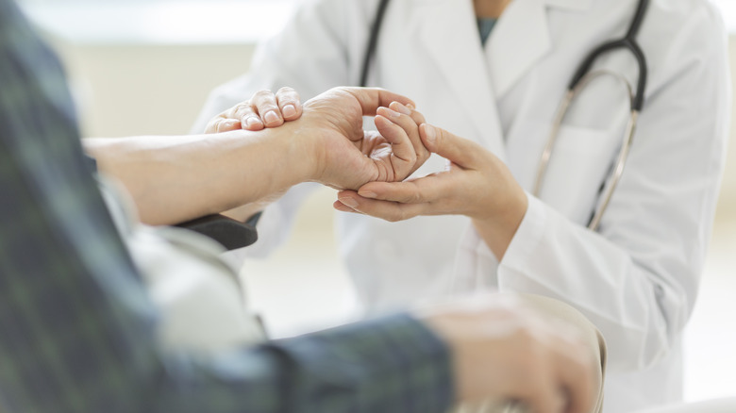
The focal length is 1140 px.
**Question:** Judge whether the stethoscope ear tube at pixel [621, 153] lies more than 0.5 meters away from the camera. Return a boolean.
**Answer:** True

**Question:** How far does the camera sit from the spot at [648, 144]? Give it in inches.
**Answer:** Estimated at 44.7 inches.

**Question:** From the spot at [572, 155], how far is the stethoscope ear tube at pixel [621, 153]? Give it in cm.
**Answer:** Looks like 5.2 centimeters.

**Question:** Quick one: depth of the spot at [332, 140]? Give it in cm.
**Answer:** It's roughly 102.1 centimeters from the lens.

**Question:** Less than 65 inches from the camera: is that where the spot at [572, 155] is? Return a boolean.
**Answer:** True

